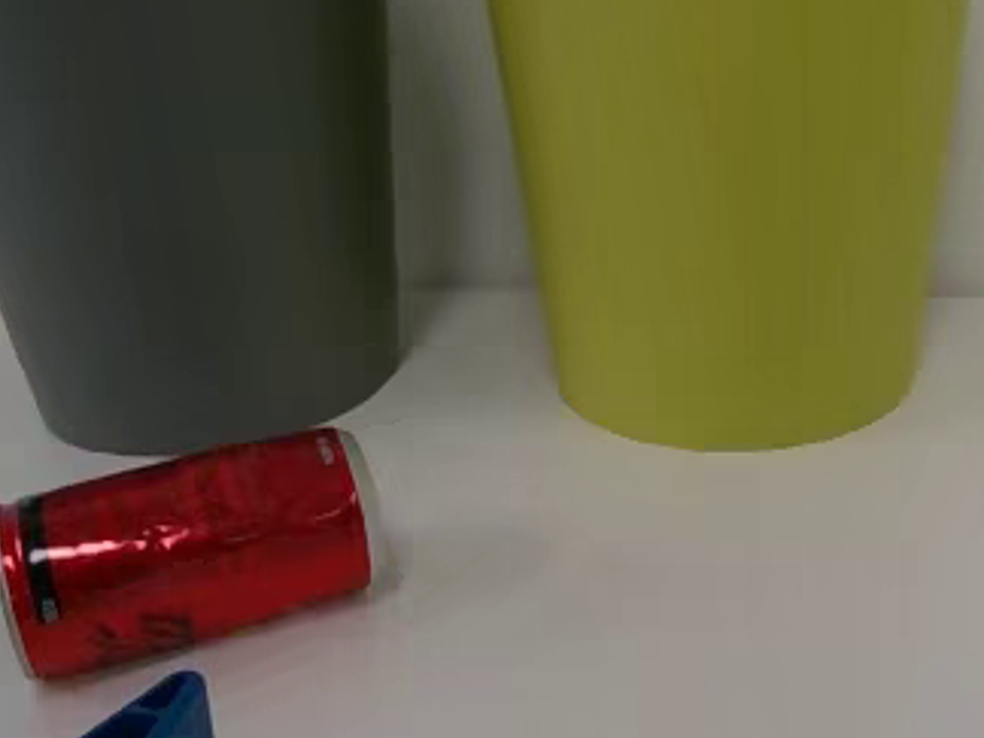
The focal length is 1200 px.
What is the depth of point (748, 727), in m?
0.320
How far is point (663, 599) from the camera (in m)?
0.374
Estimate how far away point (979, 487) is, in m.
0.430
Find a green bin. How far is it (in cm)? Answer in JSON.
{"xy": [730, 119], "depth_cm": 40.2}
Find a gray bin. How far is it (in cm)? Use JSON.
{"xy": [183, 138], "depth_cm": 42.4}
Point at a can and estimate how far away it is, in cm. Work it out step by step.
Location: (183, 551)
Edge pixels: (163, 465), (208, 642)
Size in the image = √((208 - 163)² + (642 - 465)²) = 183 px
Real size ≈ 5.4 cm
Distance = focal length · real size / size in the image = 1200 · 5.4 / 183 = 35.4 cm
